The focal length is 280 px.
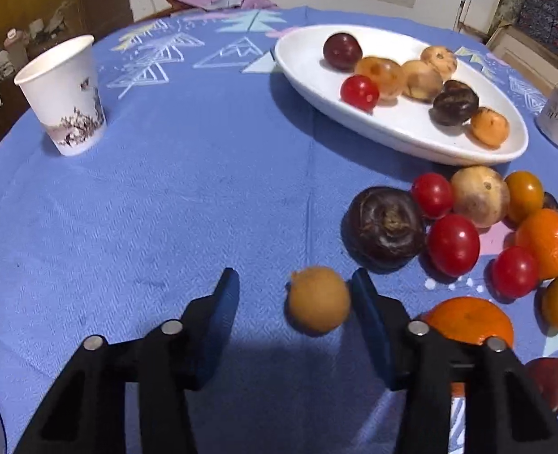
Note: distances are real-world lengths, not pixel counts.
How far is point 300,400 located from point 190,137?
0.181 meters

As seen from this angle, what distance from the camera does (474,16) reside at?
85.7 centimetres

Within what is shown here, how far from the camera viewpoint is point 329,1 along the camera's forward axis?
0.961 meters

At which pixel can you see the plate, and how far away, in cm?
(312, 73), 23.2 cm

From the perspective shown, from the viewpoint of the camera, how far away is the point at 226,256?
0.451 feet

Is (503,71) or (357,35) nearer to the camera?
(357,35)

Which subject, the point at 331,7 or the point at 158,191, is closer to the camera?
the point at 158,191

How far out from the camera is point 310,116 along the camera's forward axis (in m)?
0.204

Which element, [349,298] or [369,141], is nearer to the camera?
[349,298]

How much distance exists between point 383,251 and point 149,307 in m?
0.115

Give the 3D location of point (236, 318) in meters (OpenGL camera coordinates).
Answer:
(-0.019, -0.042, -0.120)

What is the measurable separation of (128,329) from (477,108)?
0.944 ft

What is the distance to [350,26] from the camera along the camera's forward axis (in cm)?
26.7

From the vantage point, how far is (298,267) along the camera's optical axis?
5.31 inches

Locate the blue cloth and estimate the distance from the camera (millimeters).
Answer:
(164, 203), 155 millimeters

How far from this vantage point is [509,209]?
0.143 meters

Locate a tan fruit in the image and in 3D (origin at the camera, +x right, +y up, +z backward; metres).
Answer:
[319, 300], at (0.015, -0.028, -0.103)

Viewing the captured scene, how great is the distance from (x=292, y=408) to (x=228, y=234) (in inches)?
3.61

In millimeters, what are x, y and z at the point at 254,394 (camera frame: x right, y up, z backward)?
(-11, -71, -101)

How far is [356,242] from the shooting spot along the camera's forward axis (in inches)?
5.11
